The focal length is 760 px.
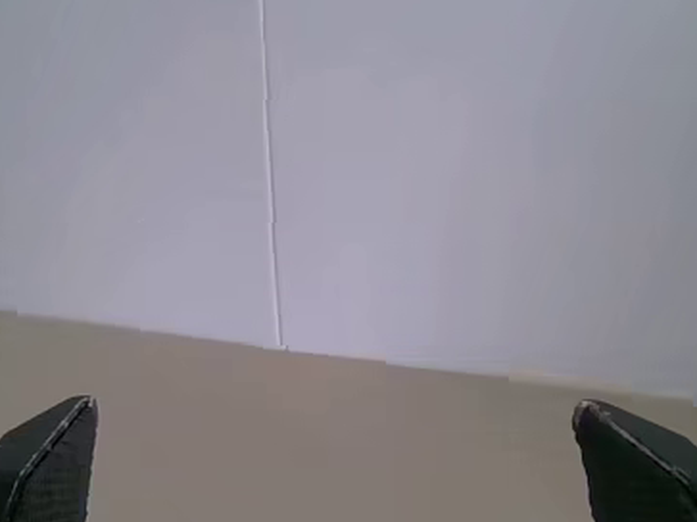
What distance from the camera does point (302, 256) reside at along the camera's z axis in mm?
709

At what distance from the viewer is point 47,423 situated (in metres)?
0.09

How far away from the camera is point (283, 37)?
63.8cm

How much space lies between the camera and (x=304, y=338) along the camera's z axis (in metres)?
0.74

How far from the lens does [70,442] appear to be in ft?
0.29

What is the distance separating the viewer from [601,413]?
0.332 ft

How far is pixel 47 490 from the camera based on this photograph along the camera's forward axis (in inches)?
3.14

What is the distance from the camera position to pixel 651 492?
8.8cm

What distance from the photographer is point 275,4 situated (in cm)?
62.9
